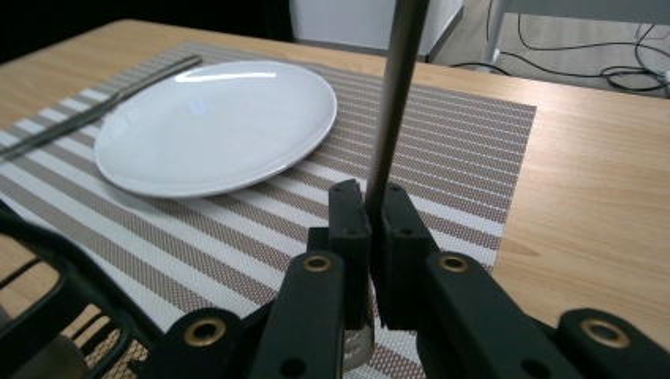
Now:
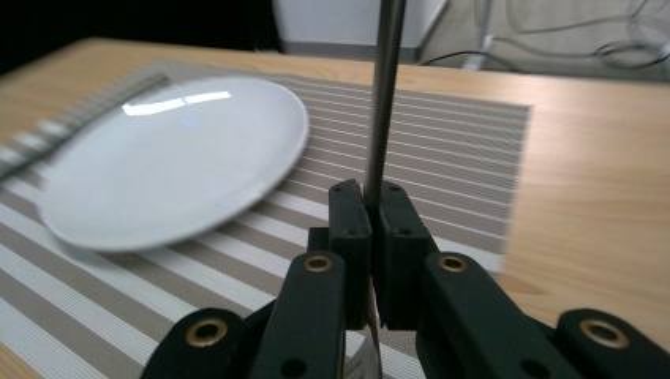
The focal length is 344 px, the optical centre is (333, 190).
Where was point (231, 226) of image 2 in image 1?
[265, 187]
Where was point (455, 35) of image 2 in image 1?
[465, 46]
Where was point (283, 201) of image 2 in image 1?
[312, 169]
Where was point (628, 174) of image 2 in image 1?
[616, 167]
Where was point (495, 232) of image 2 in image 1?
[498, 206]
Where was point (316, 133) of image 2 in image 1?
[343, 116]
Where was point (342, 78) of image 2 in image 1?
[365, 70]
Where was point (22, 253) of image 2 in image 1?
[76, 197]
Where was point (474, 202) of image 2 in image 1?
[481, 181]
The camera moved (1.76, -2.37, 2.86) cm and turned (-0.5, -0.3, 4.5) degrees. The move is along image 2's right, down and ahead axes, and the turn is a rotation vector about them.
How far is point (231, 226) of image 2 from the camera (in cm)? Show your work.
In image 1: (265, 187)
Lens distortion: small
Without the rotation = (265, 187) rotated by (0.5, 0.3, -4.5) degrees = (267, 189)
Disparity in y = 189 − 226 = -37 px
Pixels from centre = 189 − 190 = -1 px
Depth = (focal length × move down − pixels from centre × move ahead) / disparity = (344 × (-2.37) − (-1) × 2.86) / (-37) = (-815.28 − (-2.86)) / (-37) = -812.42 / (-37) = 22.0 cm
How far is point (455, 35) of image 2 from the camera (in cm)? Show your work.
In image 1: (465, 46)
Lens distortion: small
Without the rotation = (465, 46) rotated by (0.5, 0.3, -4.5) degrees = (456, 32)
Disparity in y = 32 − 35 = -3 px, too small to triangulate
Depth ≈ 178.0 cm
